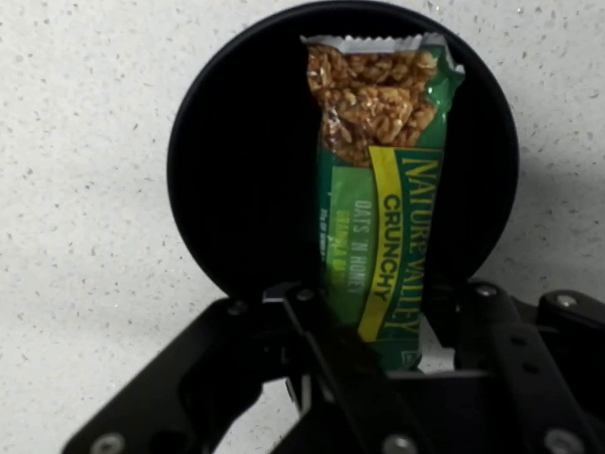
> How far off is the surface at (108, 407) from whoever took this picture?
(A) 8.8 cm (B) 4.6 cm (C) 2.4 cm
(A) 8.8 cm
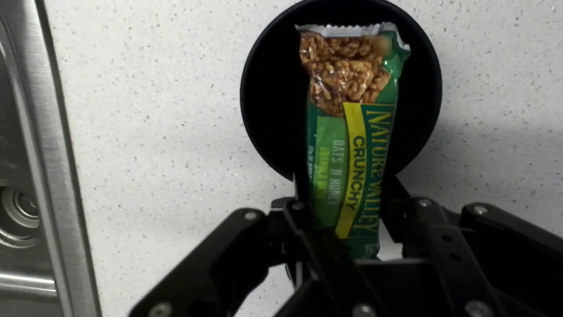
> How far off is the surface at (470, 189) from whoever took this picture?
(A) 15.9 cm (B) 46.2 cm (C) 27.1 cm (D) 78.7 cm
(C) 27.1 cm
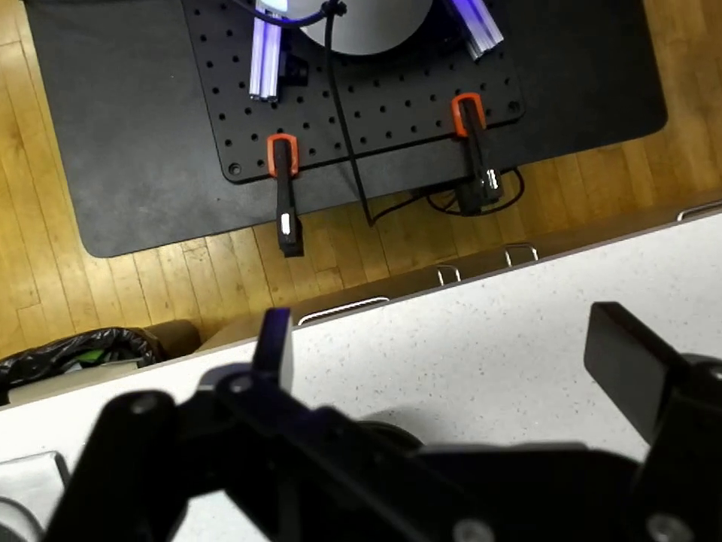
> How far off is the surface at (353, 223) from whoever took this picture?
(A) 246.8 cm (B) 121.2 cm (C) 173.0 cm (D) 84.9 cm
(B) 121.2 cm
